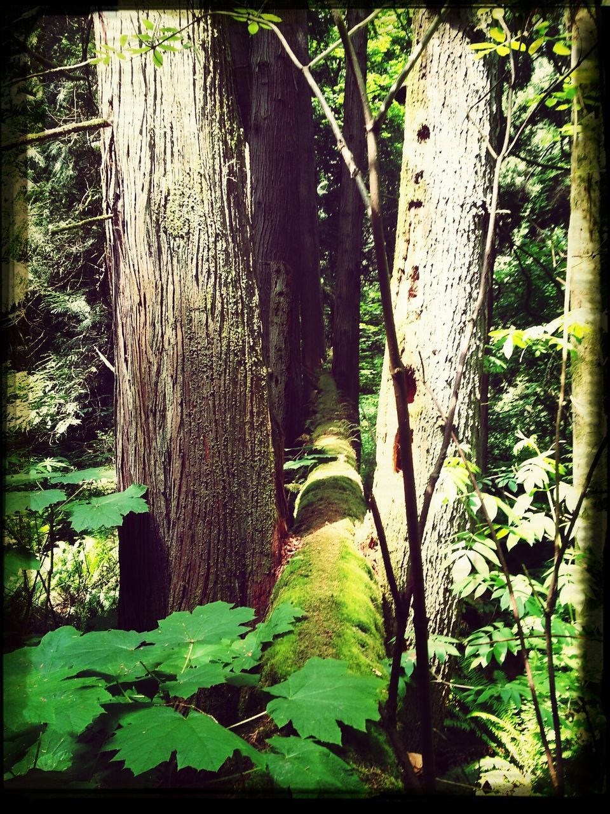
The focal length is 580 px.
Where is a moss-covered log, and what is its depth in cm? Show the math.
Pixel: (330, 558)
Edge pixels: (327, 656), (332, 378)
Size in pixels = √((332 − 327)² + (656 − 378)²) = 278 px
Actual size ≈ 120.2 cm
Distance from the camera = focal length × actual size / size in pixels = 580 × 120.2 / 278 = 250.8 cm
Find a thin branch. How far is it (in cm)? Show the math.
Pixel: (401, 430)
Edge pixels: (338, 14), (429, 790)
Size in pixels = √((429 − 338)² + (790 − 14)²) = 781 px
Actual size ≈ 185.5 cm
Distance from the camera = focal length × actual size / size in pixels = 580 × 185.5 / 781 = 137.8 cm
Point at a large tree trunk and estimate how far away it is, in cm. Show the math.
Pixel: (437, 292)
Edge pixels: (437, 722), (456, 14)
Size in pixels = √((456 − 437)² + (722 − 14)²) = 708 px
Actual size ≈ 339.0 cm
Distance from the camera = focal length × actual size / size in pixels = 580 × 339.0 / 708 = 277.7 cm
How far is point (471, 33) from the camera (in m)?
2.781
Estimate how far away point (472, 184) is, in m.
2.764
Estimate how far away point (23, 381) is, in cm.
306.7
